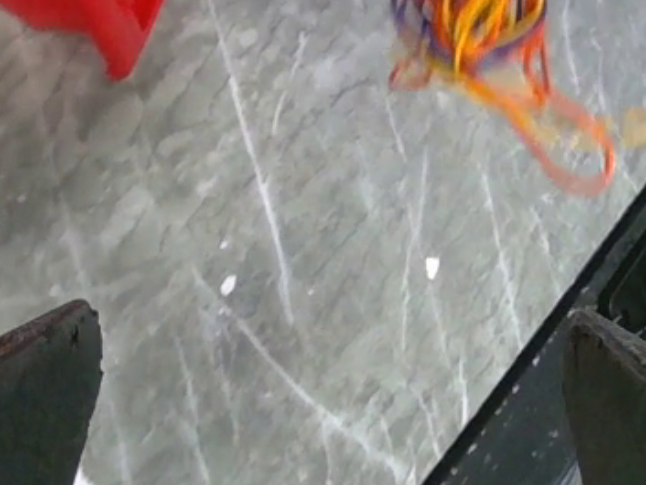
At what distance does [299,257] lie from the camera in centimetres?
32.6

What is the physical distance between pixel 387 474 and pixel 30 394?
0.252 m

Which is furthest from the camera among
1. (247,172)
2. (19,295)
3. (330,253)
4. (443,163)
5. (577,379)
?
(443,163)

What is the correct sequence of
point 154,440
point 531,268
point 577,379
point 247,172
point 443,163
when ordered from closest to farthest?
point 577,379, point 154,440, point 247,172, point 443,163, point 531,268

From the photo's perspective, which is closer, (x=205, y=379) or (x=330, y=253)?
(x=205, y=379)

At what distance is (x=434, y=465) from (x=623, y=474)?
0.864 feet

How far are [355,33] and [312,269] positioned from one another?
0.350ft

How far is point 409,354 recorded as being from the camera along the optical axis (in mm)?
359

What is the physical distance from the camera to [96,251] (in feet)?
0.913

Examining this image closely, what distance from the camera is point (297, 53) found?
329 millimetres

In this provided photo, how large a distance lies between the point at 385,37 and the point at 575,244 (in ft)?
0.536

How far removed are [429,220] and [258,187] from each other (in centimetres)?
9.2

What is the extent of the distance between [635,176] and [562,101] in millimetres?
78

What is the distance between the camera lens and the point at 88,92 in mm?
278

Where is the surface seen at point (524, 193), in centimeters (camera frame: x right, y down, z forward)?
(10.6, -2.6, 40.8)

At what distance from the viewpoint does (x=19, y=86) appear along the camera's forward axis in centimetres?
26.5

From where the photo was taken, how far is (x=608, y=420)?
11.9 centimetres

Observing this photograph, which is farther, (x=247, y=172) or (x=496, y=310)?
(x=496, y=310)

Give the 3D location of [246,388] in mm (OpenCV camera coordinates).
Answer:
(-29, 57, 310)

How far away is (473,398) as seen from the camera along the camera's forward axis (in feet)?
1.250

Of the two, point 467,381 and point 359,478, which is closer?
point 359,478

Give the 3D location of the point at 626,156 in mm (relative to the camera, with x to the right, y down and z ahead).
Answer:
(183, -52, 464)

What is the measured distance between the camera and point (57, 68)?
0.272m
